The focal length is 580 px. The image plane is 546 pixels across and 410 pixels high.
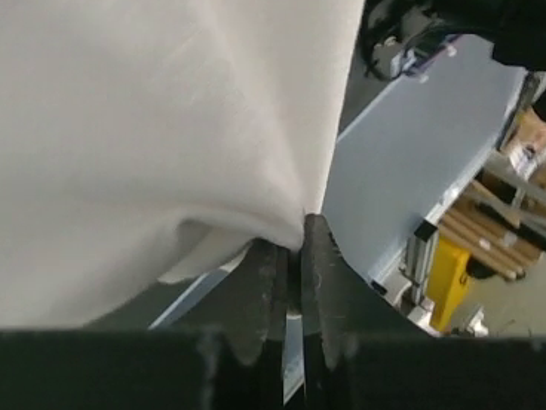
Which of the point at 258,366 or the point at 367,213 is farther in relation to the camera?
the point at 367,213

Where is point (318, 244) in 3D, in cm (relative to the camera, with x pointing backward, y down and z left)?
(-12.0, 0.8, -0.9)

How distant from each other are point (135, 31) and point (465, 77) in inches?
19.56

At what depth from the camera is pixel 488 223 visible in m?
3.885

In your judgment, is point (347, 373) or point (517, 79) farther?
point (517, 79)

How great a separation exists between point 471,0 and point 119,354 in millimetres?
416

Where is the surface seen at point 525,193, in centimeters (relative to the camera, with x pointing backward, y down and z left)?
(-400.9, -7.8, -178.8)

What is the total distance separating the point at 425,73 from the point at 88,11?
0.379 m

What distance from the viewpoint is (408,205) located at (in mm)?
743

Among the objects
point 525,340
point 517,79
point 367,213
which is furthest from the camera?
point 517,79

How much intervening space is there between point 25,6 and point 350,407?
0.203m

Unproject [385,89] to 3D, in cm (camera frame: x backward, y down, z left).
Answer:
(-47.6, -9.6, -9.4)

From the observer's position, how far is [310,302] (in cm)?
9.4

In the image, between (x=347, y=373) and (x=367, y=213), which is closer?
(x=347, y=373)

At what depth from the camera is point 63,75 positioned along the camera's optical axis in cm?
21.6

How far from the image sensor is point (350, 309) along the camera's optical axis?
87 mm

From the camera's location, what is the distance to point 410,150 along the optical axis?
24.58 inches

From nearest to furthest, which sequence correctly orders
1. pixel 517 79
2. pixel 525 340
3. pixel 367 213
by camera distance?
pixel 525 340 < pixel 367 213 < pixel 517 79

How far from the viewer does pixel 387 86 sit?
18.98 inches

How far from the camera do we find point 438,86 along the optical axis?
22.69 inches

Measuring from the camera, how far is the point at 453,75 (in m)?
0.596

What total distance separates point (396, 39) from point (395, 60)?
0.114ft
